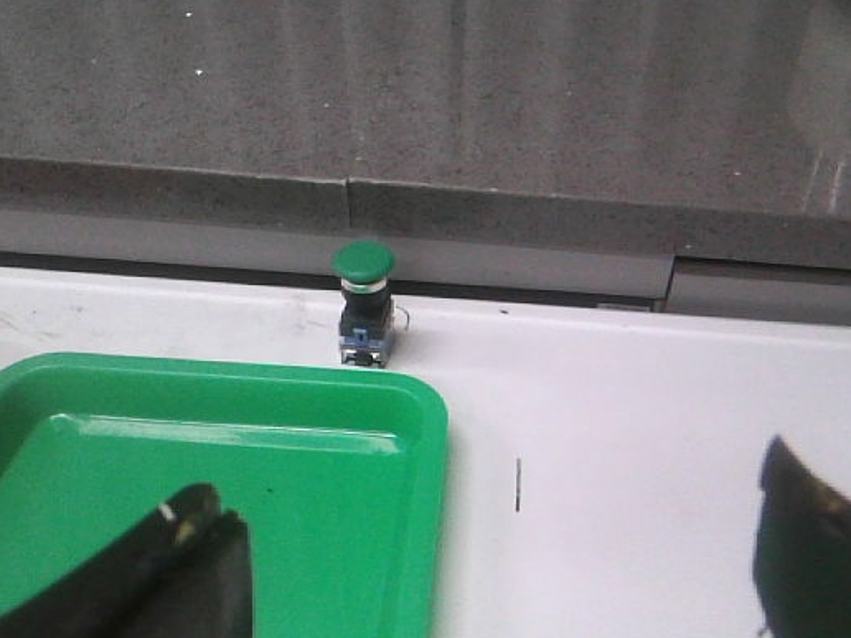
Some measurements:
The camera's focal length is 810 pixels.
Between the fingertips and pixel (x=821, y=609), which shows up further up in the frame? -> the fingertips
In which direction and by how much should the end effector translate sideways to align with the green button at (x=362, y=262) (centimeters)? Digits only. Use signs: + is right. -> -7.8
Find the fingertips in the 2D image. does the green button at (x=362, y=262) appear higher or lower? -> higher
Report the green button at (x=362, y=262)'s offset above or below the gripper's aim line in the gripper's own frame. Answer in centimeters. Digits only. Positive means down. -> 7.3
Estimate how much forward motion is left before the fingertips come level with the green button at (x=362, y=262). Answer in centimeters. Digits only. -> 37.5
